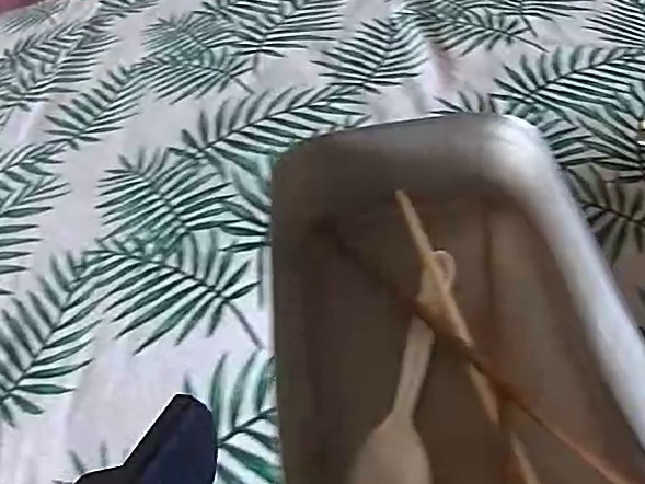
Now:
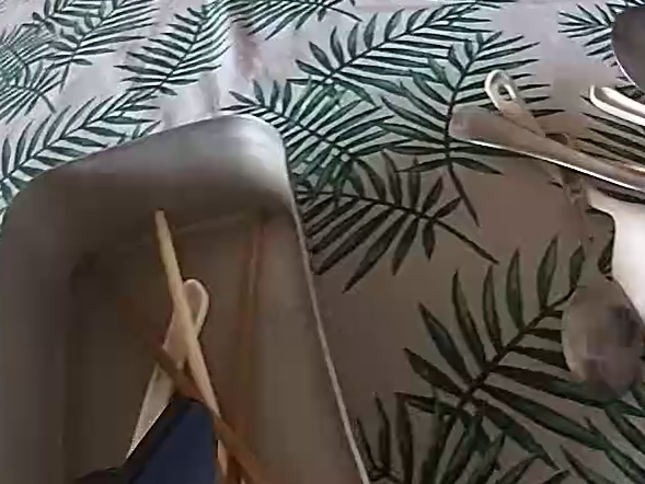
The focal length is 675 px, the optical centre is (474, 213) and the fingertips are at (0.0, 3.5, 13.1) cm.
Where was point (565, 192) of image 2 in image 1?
out of view
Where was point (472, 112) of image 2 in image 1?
out of view
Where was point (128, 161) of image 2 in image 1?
[389, 141]
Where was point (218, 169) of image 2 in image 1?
[473, 157]
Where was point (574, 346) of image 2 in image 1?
out of view
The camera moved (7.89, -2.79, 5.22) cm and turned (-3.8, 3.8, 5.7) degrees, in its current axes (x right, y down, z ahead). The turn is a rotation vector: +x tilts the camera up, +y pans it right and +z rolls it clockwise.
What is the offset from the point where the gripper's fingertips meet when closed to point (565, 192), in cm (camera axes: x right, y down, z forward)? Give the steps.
Same point in image 1: out of view, so can't triangulate
Depth ≈ 30.1 cm
Right of the camera = (x - centre x) * depth / focal length = (565 - 474) * 30.1 / 675 = 4.1 cm
Down from the camera = (y - centre y) * depth / focal length = (192 - 213) * 30.1 / 675 = -0.9 cm
From the fingertips = (right, down, depth) - fingertips = (4.1, -0.9, 30.1) - (0.0, 3.5, 13.1) = (4.1, -4.4, 17.0) cm
Would the fingertips close on that exact spot? no
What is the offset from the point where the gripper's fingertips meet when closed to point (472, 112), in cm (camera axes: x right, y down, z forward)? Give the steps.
Same point in image 1: out of view, so can't triangulate
Depth ≈ 34.2 cm
Right of the camera = (x - centre x) * depth / focal length = (472 - 474) * 34.2 / 675 = -0.1 cm
Down from the camera = (y - centre y) * depth / focal length = (112 - 213) * 34.2 / 675 = -5.1 cm
From the fingertips = (right, down, depth) - fingertips = (-0.1, -5.1, 34.2) - (0.0, 3.5, 13.1) = (-0.1, -8.6, 21.1) cm
Would the fingertips close on that exact spot? no
